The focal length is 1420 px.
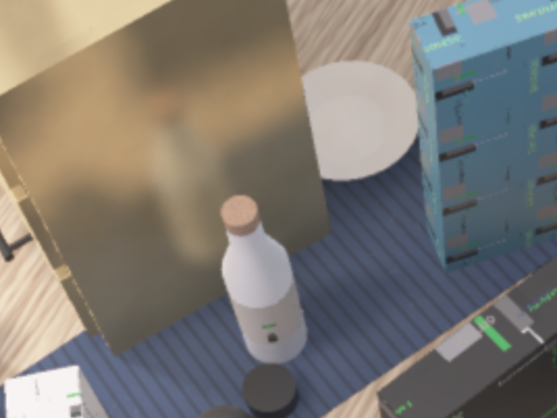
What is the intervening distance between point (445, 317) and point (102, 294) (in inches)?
12.88

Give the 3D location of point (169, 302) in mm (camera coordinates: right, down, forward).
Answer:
(-105, 90, 1366)

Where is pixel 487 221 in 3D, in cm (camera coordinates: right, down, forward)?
(19.1, 1.2, 133.0)

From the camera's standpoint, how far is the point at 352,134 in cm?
148.4

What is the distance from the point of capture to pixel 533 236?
1.38 m

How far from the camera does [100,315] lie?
1318 mm

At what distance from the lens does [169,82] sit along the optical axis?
1.12 meters

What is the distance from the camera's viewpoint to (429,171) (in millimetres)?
1291

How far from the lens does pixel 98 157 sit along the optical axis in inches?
45.12

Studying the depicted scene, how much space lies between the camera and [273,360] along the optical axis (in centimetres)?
135.5

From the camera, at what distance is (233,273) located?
123.8 cm

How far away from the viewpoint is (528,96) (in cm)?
118.5

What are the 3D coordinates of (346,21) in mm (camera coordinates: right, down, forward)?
(73, -204, 1571)
